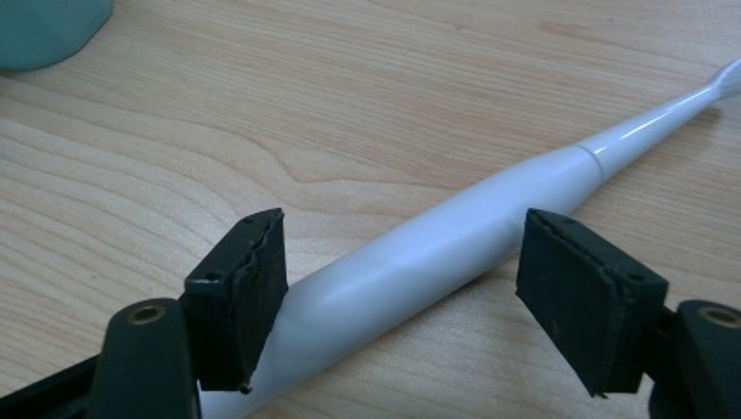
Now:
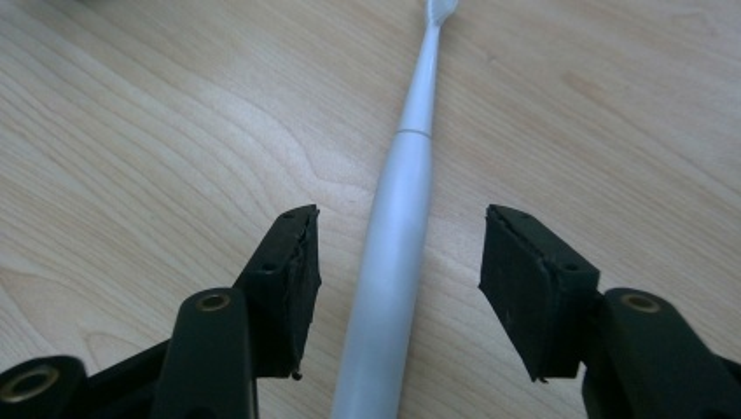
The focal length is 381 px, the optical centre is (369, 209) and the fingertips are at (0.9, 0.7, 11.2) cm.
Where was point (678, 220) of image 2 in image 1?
out of view
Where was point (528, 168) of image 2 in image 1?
[540, 114]
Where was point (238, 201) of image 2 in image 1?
[203, 231]
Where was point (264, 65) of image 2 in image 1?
[218, 88]
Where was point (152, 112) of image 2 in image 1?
[93, 161]
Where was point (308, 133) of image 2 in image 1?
[277, 139]
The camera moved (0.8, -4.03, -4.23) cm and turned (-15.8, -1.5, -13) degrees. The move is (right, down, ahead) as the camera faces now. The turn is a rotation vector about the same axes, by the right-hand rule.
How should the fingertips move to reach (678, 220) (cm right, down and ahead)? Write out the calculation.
Match in image 1: out of view, so can't triangulate
Depth by eye ≈ 16.6 cm
Right of the camera = (x − centre x) × depth / focal length = (678 − 369) × 16.6 / 381 = 13.5 cm
Down from the camera = (y − centre y) × depth / focal length = (220 − 209) × 16.6 / 381 = 0.5 cm
From the fingertips = (right, down, depth) − fingertips = (13.5, 0.5, 16.6) − (0.9, 0.7, 11.2) = (12.6, -0.2, 5.4) cm
Between the fingers? no
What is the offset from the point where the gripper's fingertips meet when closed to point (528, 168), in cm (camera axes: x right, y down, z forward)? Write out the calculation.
Match in image 1: (540, 114)
Lens distortion: small
Without the rotation = (540, 114) rotated by (15.8, 1.5, 13) degrees = (602, 39)
Parallax in y = 39 − 168 = -129 px
Pixels from centre = 39 − 209 = -170 px
Depth = (focal length × move down − pixels from centre × move ahead) / parallax = (381 × (-4.03) − (-170) × (-4.23)) / (-129) = (-1535.43 − 719.1) / (-129) = -2254.53 / (-129) = 17.5 cm
Right of the camera = (x − centre x) × depth / focal length = (528 − 369) × 17.5 / 381 = 7.3 cm
Down from the camera = (y − centre y) × depth / focal length = (168 − 209) × 17.5 / 381 = -1.9 cm
From the fingertips = (right, down, depth) − fingertips = (7.3, -1.9, 17.5) − (0.9, 0.7, 11.2) = (6.4, -2.6, 6.3) cm
Between the fingers? no
